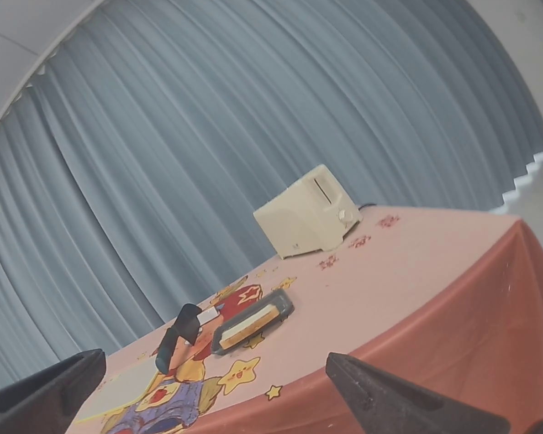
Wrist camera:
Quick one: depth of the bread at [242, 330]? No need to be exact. Looks like 32 centimeters.
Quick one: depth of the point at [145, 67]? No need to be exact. Looks like 119 centimeters.
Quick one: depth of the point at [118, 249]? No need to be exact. Looks like 120 centimeters.
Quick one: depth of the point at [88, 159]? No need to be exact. Looks like 119 centimeters.
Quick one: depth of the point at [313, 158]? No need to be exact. Looks like 127 centimeters.
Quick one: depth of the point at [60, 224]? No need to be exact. Looks like 119 centimeters.
